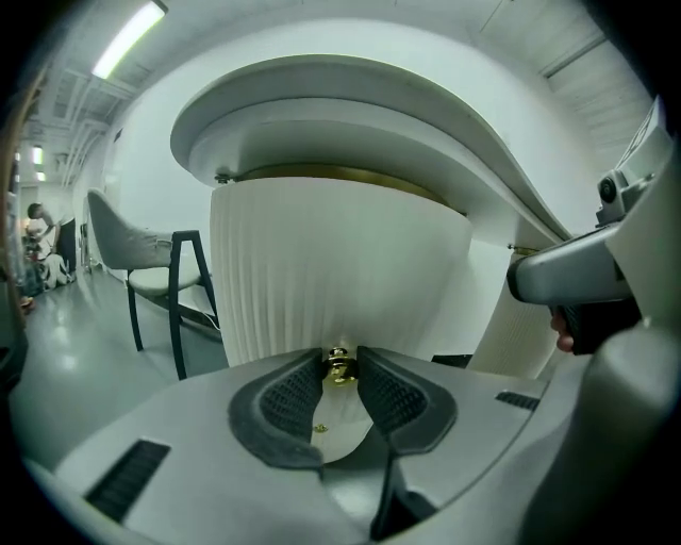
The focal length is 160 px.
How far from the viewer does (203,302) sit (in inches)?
35.35

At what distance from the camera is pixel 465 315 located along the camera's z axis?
74.0 cm

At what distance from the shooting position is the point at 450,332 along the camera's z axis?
2.524 ft

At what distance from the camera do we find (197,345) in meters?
0.753

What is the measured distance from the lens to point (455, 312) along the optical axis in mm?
742

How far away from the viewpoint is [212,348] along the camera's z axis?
2.531 ft

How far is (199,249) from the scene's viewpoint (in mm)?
557

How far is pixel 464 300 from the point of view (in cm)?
72.5
